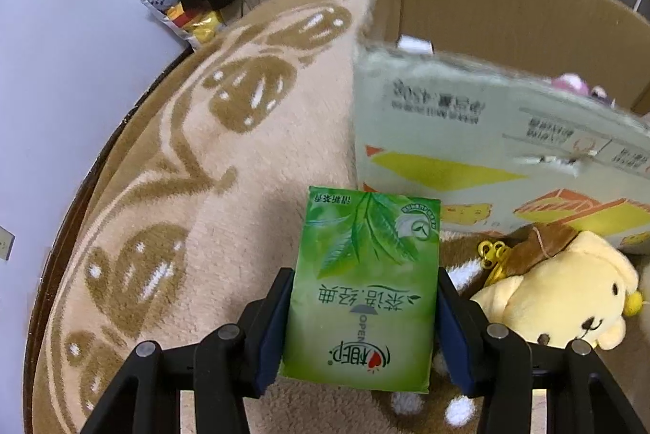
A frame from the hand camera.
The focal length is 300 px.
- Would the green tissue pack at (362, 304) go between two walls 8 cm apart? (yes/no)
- yes
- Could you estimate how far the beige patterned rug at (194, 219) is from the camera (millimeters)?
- 184 mm
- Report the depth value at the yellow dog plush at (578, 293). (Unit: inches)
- 4.1 in
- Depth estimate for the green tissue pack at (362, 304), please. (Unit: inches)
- 3.7 in
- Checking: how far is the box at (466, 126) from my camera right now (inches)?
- 3.2 in
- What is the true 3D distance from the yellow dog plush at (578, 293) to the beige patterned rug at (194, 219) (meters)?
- 0.233 m
